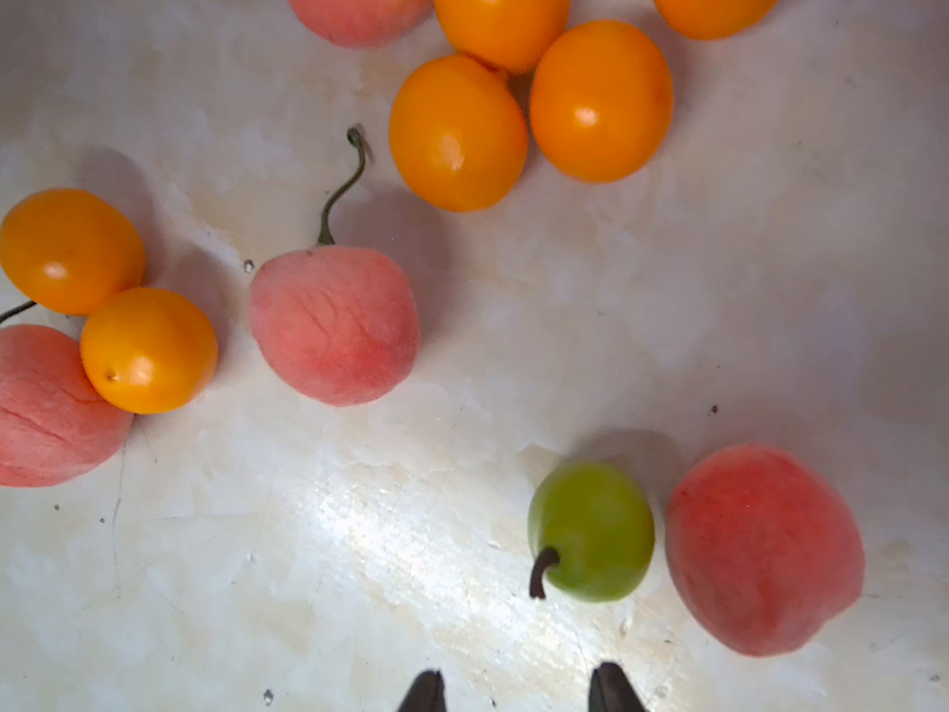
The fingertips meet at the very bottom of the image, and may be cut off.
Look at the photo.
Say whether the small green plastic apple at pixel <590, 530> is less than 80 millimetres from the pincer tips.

yes

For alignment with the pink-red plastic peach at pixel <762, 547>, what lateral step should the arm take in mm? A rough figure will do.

right 50 millimetres

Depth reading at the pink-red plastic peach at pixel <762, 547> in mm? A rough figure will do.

approximately 111 millimetres

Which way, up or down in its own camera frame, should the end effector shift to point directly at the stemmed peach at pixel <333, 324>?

up

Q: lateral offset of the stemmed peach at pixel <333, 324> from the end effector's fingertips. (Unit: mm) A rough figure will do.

left 38 millimetres

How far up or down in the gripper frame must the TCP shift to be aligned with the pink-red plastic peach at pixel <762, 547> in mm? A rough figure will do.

up 10 millimetres

